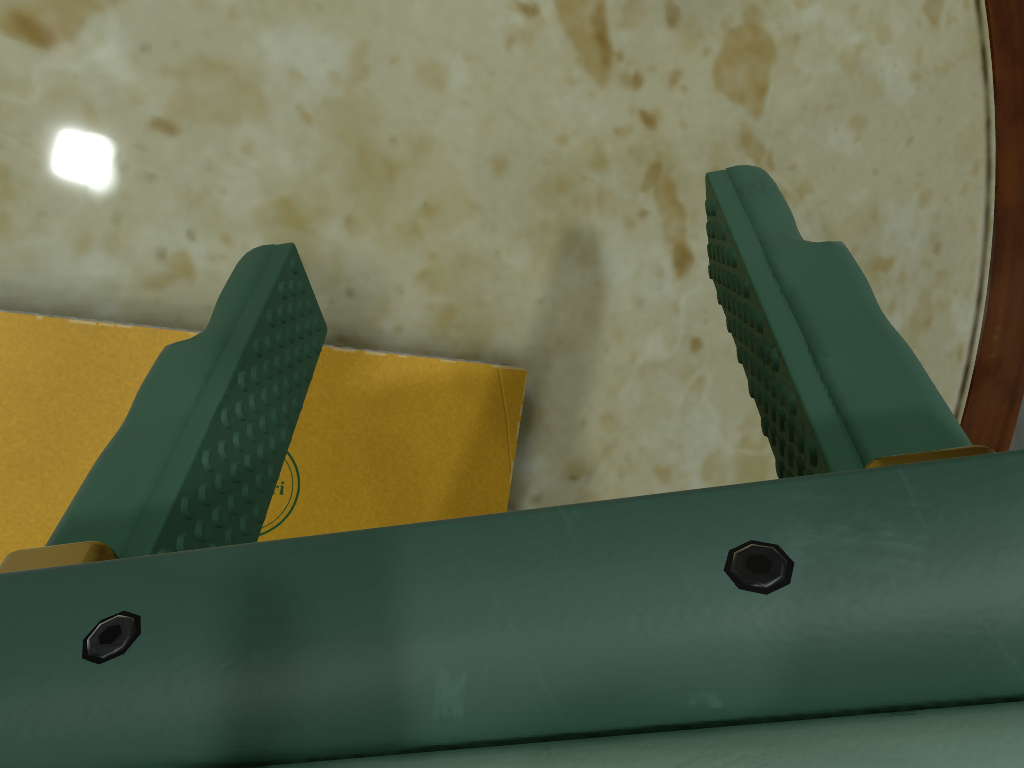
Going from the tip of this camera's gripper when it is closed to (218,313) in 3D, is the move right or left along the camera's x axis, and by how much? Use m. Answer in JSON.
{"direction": "left", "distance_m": 0.046}

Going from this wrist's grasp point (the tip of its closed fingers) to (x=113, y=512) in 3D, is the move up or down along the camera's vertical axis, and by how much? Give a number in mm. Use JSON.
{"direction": "down", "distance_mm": 39}

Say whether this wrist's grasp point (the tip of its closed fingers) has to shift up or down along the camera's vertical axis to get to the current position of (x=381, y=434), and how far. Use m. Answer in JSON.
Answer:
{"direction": "down", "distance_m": 0.037}

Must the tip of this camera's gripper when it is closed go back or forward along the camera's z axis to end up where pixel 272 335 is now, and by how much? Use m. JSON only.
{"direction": "back", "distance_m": 0.019}

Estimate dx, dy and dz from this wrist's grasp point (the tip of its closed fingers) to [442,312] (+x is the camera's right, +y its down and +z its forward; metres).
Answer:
(-0.018, 0.004, 0.079)

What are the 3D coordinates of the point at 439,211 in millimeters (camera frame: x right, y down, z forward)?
(-20, -47, 225)

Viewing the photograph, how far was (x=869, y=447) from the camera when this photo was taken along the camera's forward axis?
0.08 meters

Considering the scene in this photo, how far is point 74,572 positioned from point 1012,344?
1.077ft

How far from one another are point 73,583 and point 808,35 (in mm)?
258

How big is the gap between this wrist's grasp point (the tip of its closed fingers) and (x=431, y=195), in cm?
8.0

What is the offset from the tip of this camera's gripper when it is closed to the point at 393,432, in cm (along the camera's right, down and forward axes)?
(-3.0, 3.6, 6.8)

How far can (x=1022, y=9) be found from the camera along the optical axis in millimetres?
283

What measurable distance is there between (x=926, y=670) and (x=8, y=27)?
21.5 cm

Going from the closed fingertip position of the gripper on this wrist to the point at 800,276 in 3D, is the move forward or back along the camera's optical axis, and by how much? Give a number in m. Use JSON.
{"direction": "back", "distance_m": 0.042}

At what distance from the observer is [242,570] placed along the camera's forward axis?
6.9 cm

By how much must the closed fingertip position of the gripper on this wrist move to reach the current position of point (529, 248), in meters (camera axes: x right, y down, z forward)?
(0.007, -0.015, 0.085)

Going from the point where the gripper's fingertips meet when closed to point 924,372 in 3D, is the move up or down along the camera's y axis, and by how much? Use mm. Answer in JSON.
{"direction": "down", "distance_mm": 22}

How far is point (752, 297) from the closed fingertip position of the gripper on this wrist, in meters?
0.05

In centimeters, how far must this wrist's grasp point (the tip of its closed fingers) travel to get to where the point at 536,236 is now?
8.7

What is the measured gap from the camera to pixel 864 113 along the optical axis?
0.27 meters
